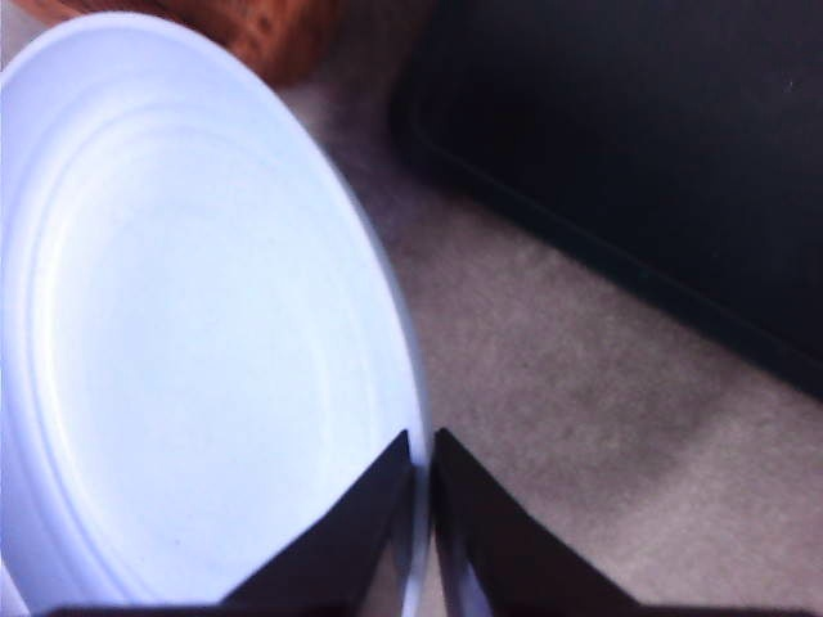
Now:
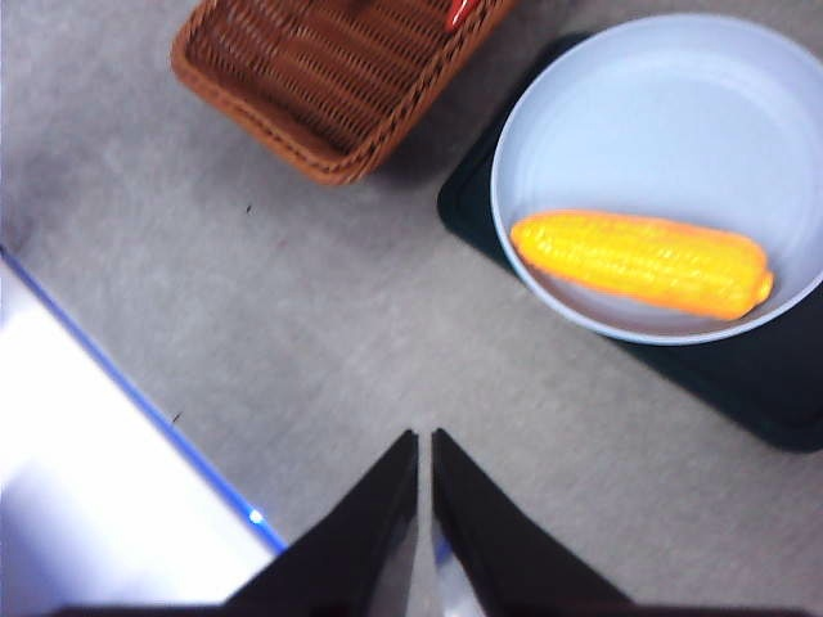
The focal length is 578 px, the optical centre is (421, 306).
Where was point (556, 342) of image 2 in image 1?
[590, 329]
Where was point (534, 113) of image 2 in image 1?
out of view
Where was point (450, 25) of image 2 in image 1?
out of view
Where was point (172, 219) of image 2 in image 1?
hidden
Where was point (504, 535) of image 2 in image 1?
on the gripper
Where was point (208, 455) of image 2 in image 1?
hidden
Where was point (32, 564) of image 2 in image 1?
out of view
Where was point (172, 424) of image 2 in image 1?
hidden
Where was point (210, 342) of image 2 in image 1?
hidden
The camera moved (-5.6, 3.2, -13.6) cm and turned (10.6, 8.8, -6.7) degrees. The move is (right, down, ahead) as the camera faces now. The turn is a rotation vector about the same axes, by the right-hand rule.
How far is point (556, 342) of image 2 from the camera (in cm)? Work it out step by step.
Match in image 1: (590, 329)
Lens distortion: small
Corrected for the turn = (590, 329) rotated by (-10.6, -8.8, 6.7) degrees = (490, 450)
Shift in y = 450 - 342 = 108 px
Pixels from centre = 450 - 306 = 144 px
Depth = (focal length * move down - pixels from centre * move ahead) / shift = (578 * 3.2 - 144 * (-13.6)) / 108 = (1849.6 - (-1958.4)) / 108 = 3808 / 108 = 35.3 cm
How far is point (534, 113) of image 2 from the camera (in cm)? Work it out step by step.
Match in image 1: out of view, so can't triangulate
Depth: about 37.4 cm
